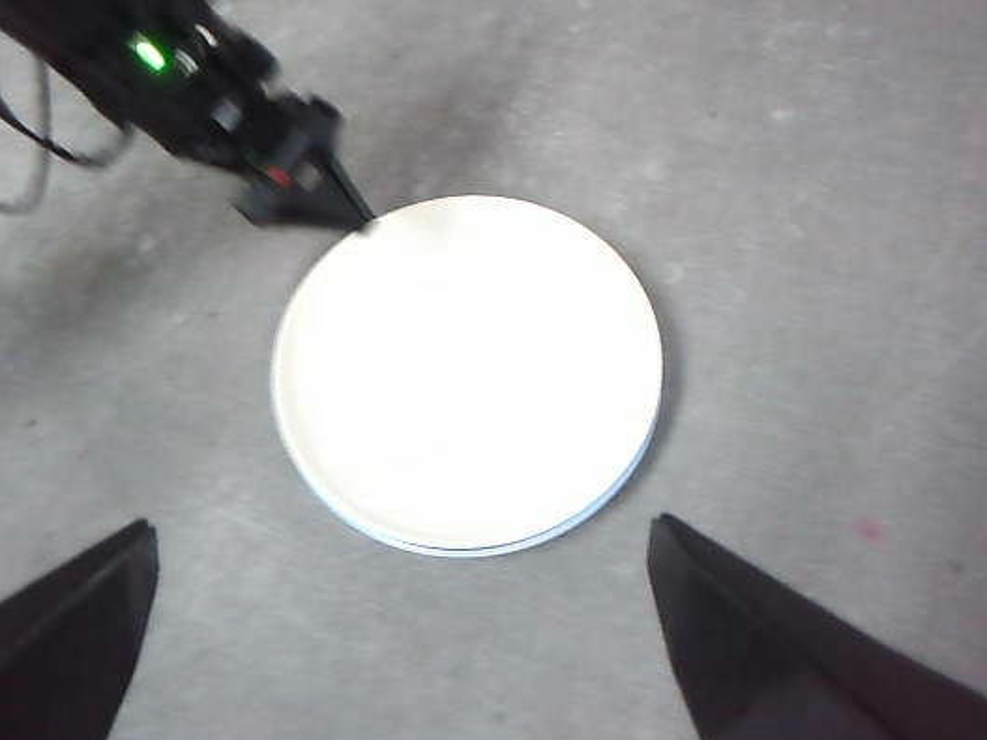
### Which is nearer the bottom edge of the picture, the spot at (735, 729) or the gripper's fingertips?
The spot at (735, 729) is nearer the bottom of the picture than the gripper's fingertips.

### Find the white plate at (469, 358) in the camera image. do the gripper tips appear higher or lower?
The gripper tips are lower in the camera image.

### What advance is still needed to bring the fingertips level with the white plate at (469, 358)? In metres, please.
0.337 metres or so.

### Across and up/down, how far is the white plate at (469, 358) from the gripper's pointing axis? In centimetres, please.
You'd move 3.8 centimetres right and 10.9 centimetres down.

